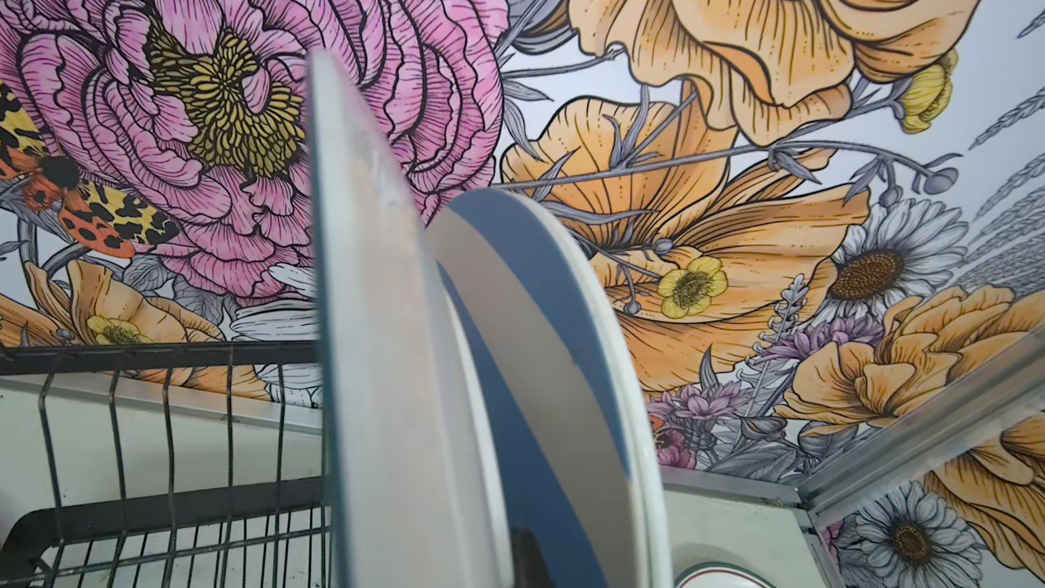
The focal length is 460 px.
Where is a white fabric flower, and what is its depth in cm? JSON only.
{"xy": [900, 254], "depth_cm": 37.0}
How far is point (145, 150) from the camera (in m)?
0.32
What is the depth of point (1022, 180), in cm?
32.7
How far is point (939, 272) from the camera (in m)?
0.38
